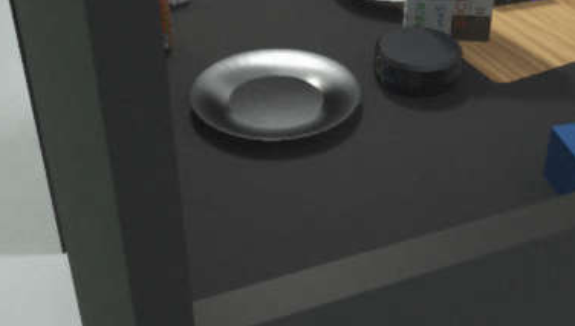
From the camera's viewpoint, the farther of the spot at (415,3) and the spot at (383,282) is the spot at (415,3).
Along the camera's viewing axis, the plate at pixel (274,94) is 32.7 inches out.
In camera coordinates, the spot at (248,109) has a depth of 31.9 inches.
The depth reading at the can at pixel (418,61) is 32.1 inches.
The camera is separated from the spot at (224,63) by 33.8 inches.
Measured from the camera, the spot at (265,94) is 32.7 inches away.
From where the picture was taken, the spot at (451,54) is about 32.5 inches away.
